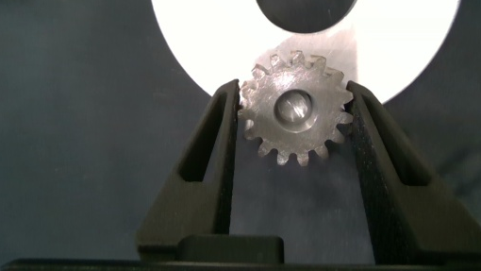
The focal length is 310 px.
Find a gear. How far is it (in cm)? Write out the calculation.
Position in the image: (294, 96)
Edge pixels: (293, 154), (298, 51)
Size in the image = sqrt((298 - 293)^2 + (154 - 51)^2) = 103 px
Real size: about 3.8 cm
Distance from the camera = focal length * real size / size in the image = 310 * 3.8 / 103 = 11.4 cm
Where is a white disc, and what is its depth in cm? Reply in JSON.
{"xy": [380, 45], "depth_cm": 14.1}
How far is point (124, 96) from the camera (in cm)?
15.6
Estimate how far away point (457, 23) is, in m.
0.147
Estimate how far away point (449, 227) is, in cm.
6.7
